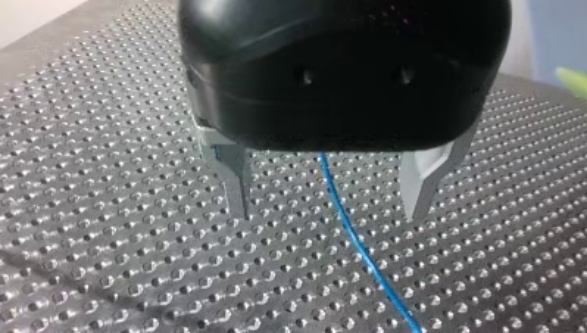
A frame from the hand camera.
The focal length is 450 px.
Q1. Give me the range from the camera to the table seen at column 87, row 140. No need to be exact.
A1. around 40 cm

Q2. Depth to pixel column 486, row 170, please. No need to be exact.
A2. around 47 cm

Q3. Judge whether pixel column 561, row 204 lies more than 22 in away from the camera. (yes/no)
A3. no

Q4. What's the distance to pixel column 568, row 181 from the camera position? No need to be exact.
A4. around 47 cm

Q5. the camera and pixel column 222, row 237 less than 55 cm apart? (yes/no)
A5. yes

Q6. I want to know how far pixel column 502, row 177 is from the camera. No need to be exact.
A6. around 46 cm

